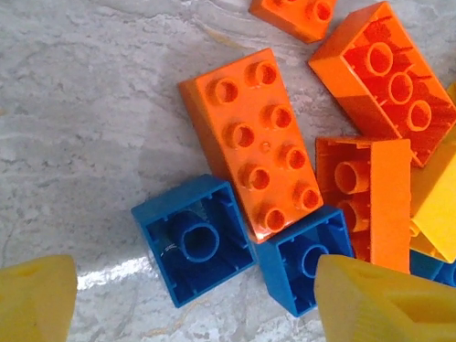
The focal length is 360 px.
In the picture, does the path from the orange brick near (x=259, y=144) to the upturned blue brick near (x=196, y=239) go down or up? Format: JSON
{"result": "down"}
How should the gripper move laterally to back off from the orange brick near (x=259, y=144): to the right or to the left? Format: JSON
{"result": "left"}
